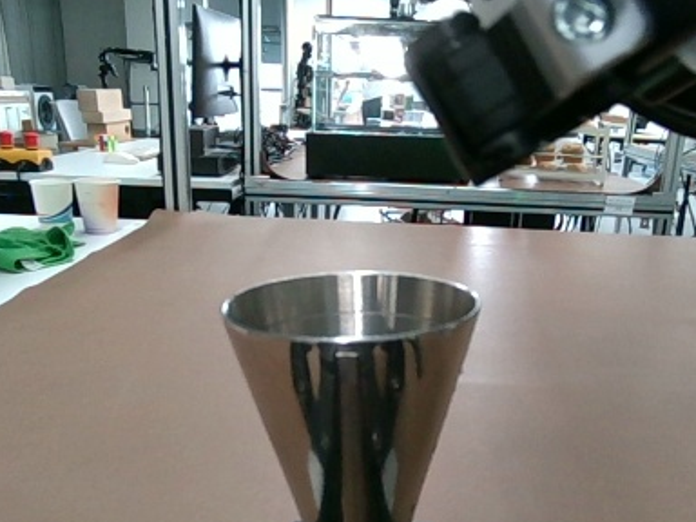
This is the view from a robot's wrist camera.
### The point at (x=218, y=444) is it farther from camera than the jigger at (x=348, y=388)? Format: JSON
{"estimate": true}

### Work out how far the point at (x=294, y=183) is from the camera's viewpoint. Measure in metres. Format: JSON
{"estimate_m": 1.920}

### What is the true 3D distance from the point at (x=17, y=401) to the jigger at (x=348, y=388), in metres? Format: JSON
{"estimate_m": 0.525}

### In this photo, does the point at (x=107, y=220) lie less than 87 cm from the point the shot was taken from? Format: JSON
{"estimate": false}

